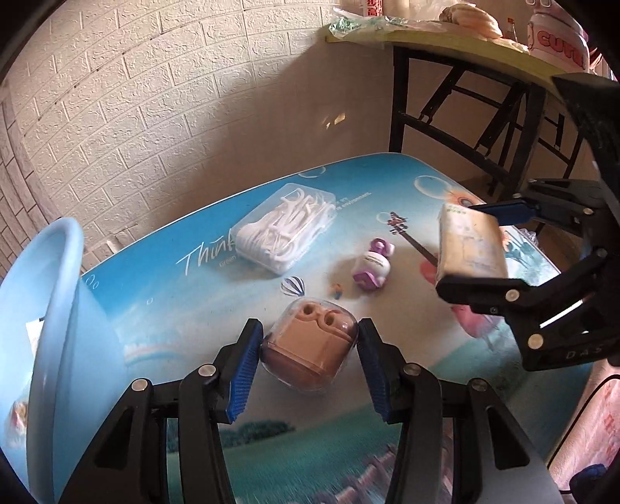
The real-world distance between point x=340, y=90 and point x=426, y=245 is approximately 61.1 cm.
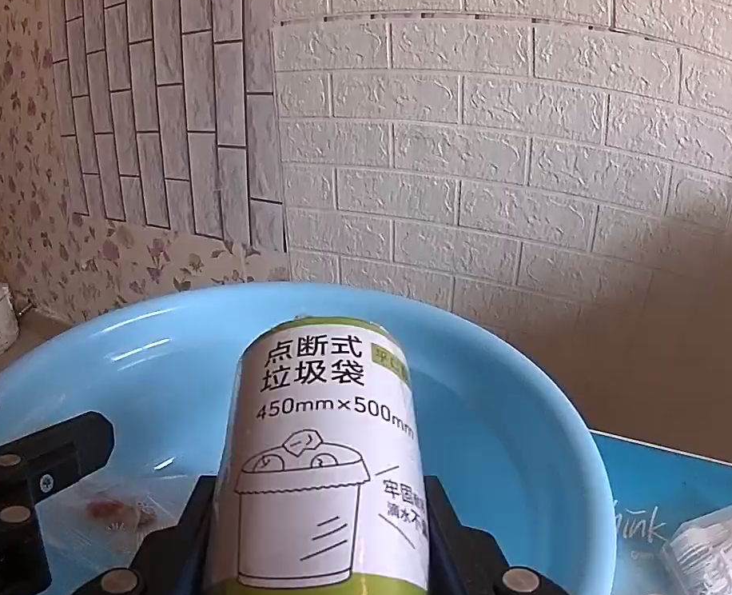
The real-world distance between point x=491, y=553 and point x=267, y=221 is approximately 82.7 cm.
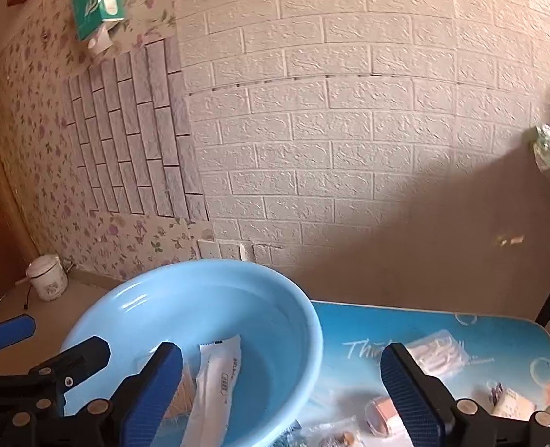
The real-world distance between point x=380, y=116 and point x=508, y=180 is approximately 35.6 cm.
